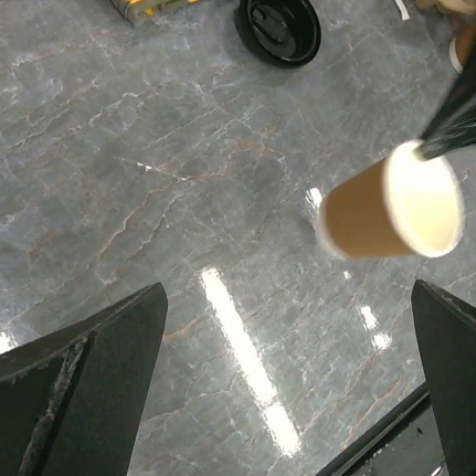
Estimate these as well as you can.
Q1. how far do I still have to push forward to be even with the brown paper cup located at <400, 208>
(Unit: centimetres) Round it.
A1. Roughly 13 cm

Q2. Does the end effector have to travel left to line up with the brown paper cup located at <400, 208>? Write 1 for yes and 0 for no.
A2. 0

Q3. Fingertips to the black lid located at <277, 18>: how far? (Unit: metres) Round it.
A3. Roughly 0.38 m

